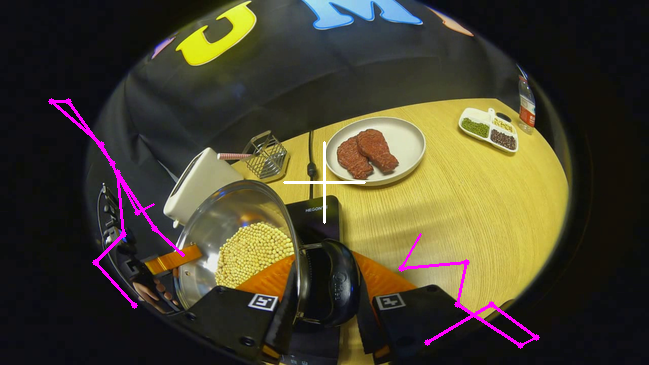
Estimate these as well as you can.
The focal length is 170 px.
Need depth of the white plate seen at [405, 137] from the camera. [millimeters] about 308 millimetres
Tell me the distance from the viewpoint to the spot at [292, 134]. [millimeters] about 529 millimetres
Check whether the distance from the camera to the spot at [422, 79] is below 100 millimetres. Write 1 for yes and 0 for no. 0
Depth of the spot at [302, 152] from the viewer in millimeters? about 425 millimetres
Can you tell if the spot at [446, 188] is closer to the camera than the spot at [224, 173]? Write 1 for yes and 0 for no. 1
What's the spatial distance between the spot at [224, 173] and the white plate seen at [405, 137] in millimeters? about 450 millimetres
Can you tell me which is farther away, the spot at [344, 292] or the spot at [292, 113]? the spot at [292, 113]
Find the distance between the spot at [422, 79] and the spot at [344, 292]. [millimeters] about 577 millimetres
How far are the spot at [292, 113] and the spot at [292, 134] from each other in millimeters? about 90 millimetres
